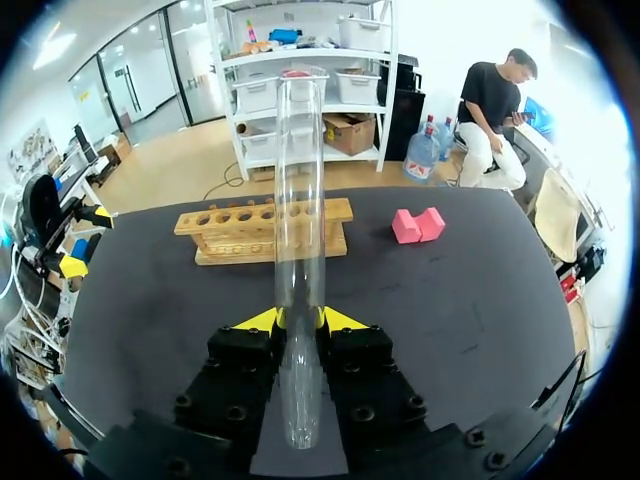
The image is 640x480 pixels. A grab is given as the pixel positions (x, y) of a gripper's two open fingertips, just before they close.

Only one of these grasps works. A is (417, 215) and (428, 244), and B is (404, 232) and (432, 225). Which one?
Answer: A

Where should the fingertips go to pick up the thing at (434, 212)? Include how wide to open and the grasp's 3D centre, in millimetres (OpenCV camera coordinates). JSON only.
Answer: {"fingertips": [[412, 212], [426, 248]], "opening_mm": 79, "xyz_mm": [193, -6, 329]}

